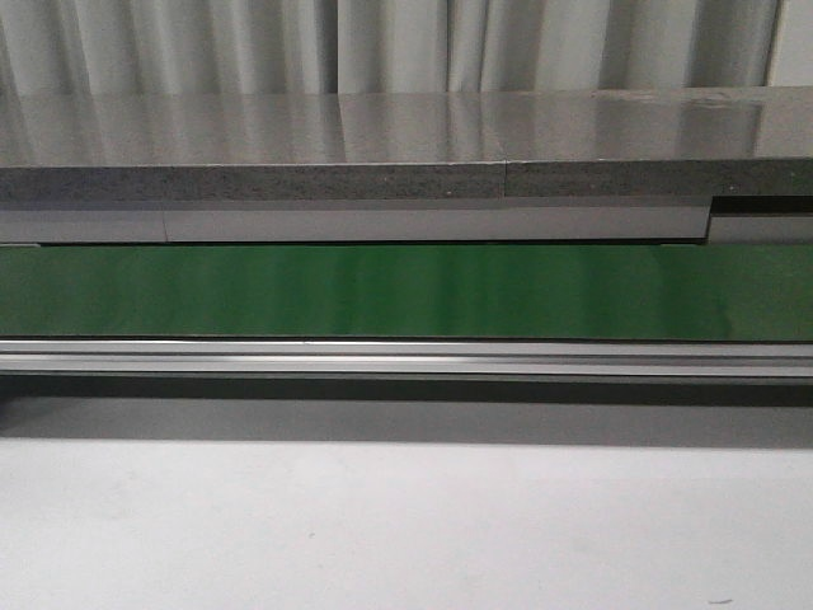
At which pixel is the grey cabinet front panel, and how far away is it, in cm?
(723, 220), 67.1 cm
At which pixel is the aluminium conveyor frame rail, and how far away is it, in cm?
(18, 357), 37.6 cm
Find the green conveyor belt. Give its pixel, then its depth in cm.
(563, 292), 40.5 cm
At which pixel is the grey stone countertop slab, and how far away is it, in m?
(756, 141), 1.207 m
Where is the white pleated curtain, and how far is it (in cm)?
(50, 48), 127.1 cm
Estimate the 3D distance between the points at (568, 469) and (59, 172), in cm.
60.1
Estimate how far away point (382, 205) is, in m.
0.684
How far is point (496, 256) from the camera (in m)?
0.465
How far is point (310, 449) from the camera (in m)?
0.374
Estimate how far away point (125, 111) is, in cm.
129.0
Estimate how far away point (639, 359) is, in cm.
35.8
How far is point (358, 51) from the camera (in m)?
1.213
